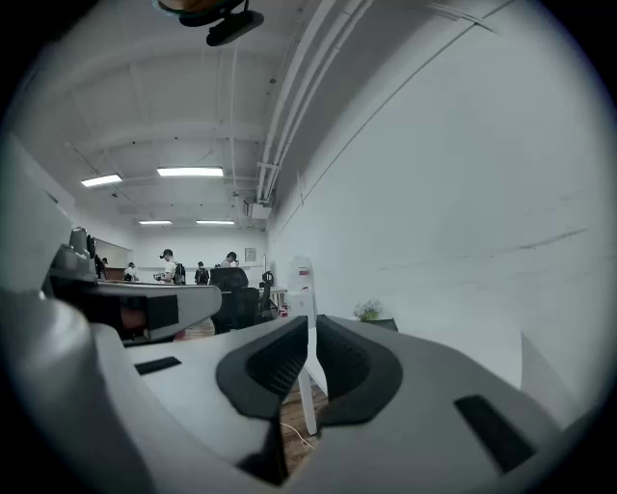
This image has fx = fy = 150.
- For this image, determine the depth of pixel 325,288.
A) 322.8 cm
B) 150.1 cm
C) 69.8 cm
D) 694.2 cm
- B
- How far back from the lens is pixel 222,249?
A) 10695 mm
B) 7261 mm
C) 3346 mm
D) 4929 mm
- D
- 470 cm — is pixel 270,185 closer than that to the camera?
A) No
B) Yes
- B
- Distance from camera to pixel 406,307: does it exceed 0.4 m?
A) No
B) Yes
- B
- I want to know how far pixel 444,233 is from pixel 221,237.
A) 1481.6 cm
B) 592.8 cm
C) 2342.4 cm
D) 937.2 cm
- B
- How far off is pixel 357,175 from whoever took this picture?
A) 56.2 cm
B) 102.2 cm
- B
